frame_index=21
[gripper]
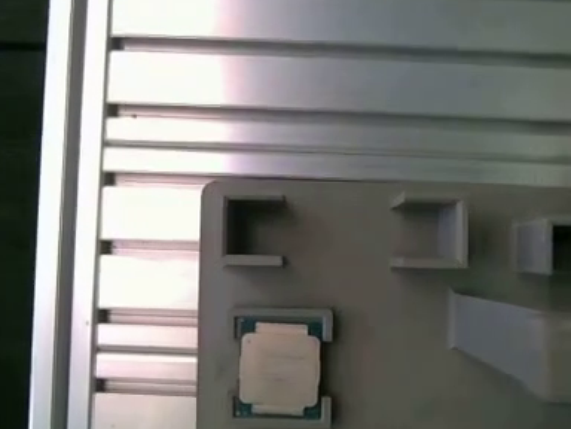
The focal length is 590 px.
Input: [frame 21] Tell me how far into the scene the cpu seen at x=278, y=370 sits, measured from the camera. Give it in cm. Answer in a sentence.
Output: The cpu seen at x=278, y=370 has a depth from the camera of 31.5 cm.
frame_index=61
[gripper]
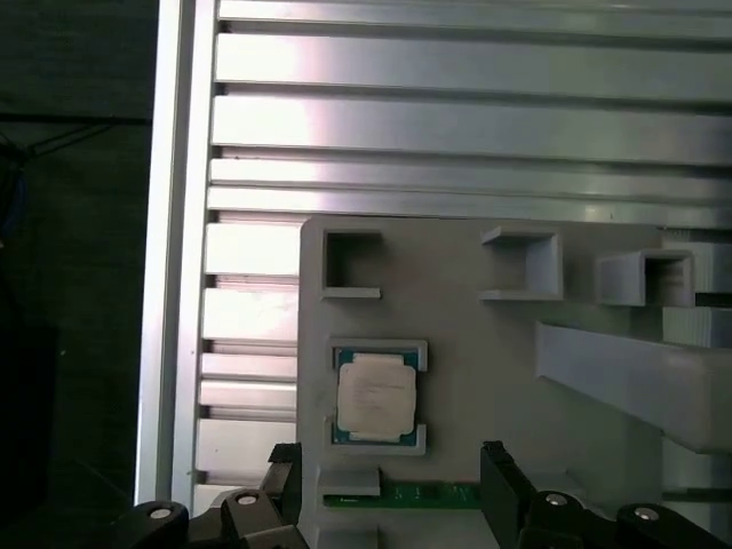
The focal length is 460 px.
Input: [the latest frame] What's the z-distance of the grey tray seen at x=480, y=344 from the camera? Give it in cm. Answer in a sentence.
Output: The grey tray seen at x=480, y=344 is at a depth of 26.9 cm.
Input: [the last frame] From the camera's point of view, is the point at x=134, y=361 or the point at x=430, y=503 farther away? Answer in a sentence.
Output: For the point at x=430, y=503 versus the point at x=134, y=361, the deeper object is the point at x=134, y=361.
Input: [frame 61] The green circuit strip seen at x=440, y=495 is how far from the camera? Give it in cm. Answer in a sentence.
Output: Along the camera's viewing axis, the green circuit strip seen at x=440, y=495 is 25.1 cm out.
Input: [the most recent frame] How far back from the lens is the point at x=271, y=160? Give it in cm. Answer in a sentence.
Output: The point at x=271, y=160 appears at a camera distance of 28.1 cm.
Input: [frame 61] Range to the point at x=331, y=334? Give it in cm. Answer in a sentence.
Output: From the lens, the point at x=331, y=334 is about 26.9 cm away.
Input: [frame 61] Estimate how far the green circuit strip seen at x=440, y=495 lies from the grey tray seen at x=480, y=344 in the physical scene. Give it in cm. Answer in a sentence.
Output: The estimated distance from the green circuit strip seen at x=440, y=495 to the grey tray seen at x=480, y=344 is 8.8 cm.
